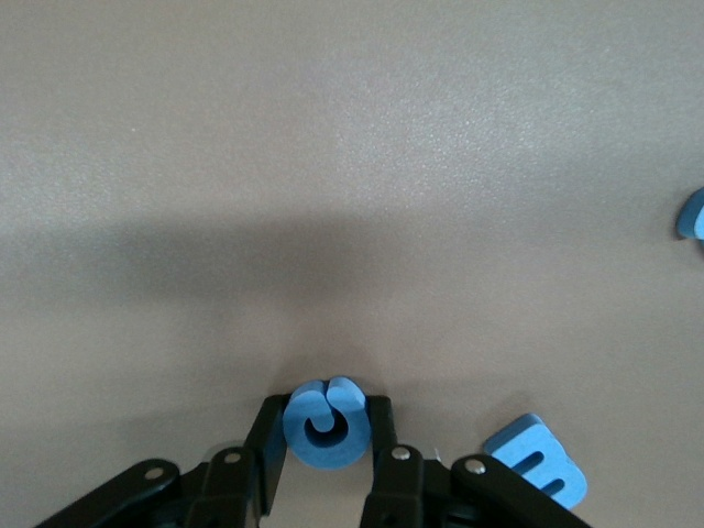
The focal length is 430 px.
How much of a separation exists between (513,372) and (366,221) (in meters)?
0.077

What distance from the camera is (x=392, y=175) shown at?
0.474 feet

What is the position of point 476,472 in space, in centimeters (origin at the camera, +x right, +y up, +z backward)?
(3.1, -5.2, -10.5)

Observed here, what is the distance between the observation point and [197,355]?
15.4 cm

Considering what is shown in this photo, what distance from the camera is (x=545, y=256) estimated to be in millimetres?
149

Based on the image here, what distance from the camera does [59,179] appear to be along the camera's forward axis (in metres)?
0.144

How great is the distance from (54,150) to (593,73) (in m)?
0.182

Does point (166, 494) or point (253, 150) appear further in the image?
point (253, 150)

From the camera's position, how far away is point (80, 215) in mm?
146

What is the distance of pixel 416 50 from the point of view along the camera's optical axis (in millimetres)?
138

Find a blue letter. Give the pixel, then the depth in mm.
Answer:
(325, 422), 148 mm

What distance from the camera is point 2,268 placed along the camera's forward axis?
14.9cm

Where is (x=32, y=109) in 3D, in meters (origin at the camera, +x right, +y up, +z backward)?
(-0.107, 0.052, -0.141)

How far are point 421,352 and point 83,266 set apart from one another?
0.124 metres

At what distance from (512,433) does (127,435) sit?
14.3 cm

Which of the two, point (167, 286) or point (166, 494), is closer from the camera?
point (166, 494)

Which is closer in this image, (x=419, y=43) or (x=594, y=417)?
(x=419, y=43)

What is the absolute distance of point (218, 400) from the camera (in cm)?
15.7
